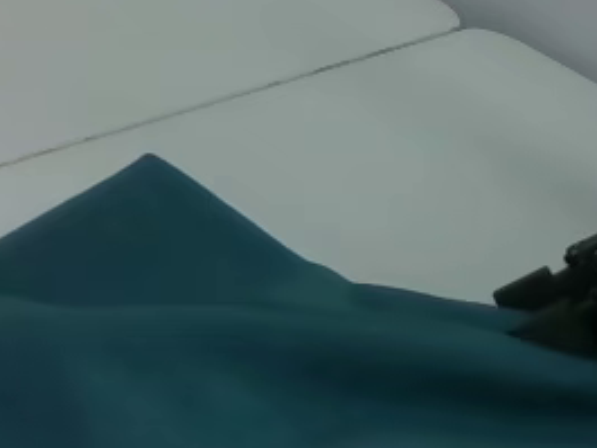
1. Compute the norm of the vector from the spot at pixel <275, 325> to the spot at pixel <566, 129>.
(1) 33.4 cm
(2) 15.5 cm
1
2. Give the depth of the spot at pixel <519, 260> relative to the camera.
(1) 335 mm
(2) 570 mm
2
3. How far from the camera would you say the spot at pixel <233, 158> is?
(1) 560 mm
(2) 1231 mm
1
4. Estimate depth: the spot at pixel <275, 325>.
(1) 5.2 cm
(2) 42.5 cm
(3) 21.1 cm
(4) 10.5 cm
2
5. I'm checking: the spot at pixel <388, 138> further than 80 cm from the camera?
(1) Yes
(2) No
2
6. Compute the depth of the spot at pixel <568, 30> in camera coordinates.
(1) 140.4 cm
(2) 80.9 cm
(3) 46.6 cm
2
